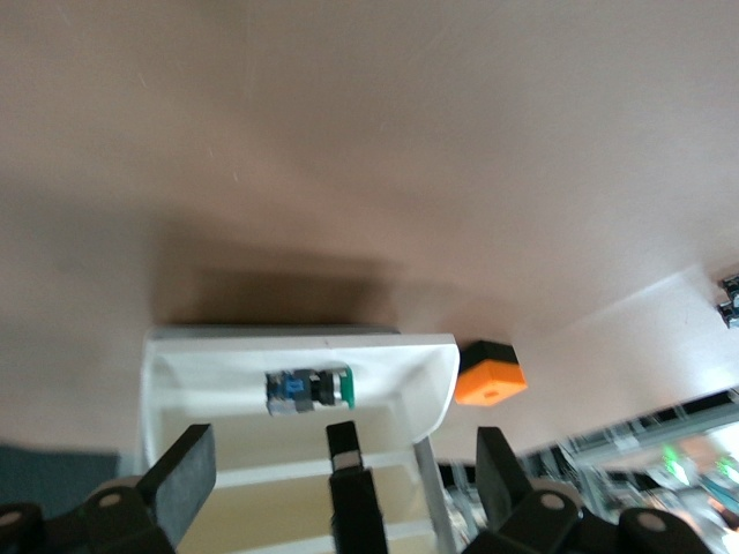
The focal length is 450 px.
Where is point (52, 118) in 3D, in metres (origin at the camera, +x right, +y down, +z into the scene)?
(-0.190, -0.097, 0.263)

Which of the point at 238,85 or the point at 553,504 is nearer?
the point at 553,504

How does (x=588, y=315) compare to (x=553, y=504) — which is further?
(x=588, y=315)

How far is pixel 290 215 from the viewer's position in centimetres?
36.3

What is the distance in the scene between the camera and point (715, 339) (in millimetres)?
785

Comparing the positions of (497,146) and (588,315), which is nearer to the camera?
(497,146)

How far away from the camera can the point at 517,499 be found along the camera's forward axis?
11.5 cm

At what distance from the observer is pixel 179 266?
394mm

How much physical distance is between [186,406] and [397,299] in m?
0.248

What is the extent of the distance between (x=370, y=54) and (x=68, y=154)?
20.2 cm

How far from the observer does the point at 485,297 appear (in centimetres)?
52.8

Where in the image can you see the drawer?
(174, 359)

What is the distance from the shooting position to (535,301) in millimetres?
557

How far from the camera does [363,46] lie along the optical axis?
257mm

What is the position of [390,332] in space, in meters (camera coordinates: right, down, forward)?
(0.022, 0.063, 0.550)

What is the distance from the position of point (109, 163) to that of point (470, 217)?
28.5 cm

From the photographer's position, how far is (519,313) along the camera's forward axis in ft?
1.895

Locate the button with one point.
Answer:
[308, 390]

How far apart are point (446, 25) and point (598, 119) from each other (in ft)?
0.486
